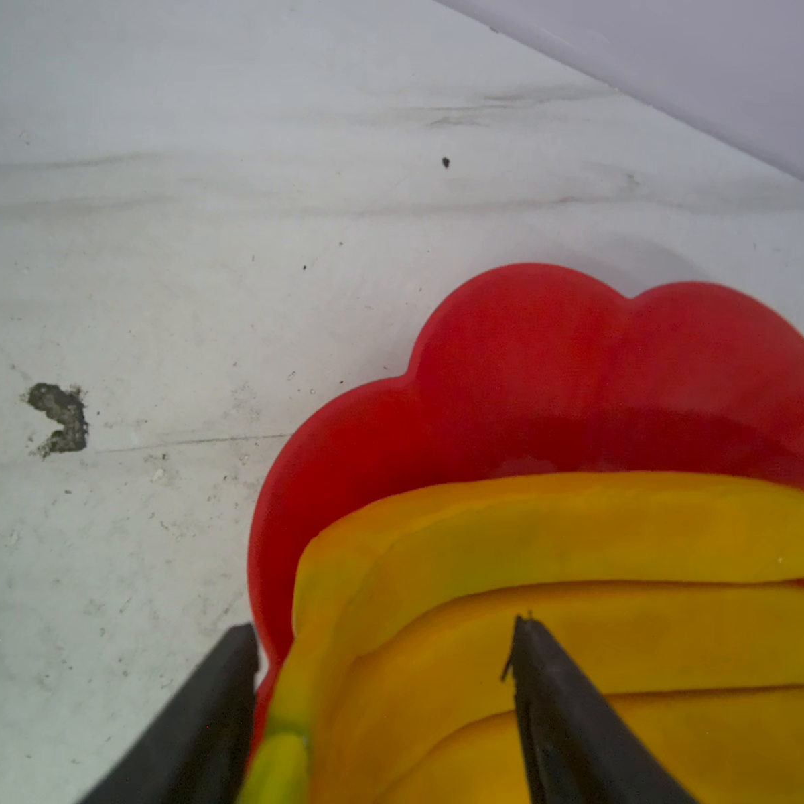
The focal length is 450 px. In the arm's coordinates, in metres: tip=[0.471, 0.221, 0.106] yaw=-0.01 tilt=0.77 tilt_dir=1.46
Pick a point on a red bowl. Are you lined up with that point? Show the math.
Red bowl: pixel (581, 363)
Going straight down, the gripper lands at: (354, 595)
Gap right in the image ≈ 0.082 m
Gap up in the image ≈ 0.078 m
Image right, in the arm's axes = (cos(yaw), sin(yaw)) = (cos(-0.01), sin(-0.01)) = (1.000, -0.010)
Image up, in the arm's axes = (-sin(yaw), cos(yaw)) = (0.010, 1.000)
Move = gap right × image right + gap up × image up = 0.082 × (1.000, -0.010) + 0.078 × (0.010, 1.000) = (0.083, 0.077) m
Target = tip + move = (0.471, 0.221) + (0.083, 0.077) = (0.554, 0.298) m
Distance to move = √(0.083² + 0.077²) = 0.113 m
Lined up (within 0.02 m)? 0.113 ≥ 0.02, so no
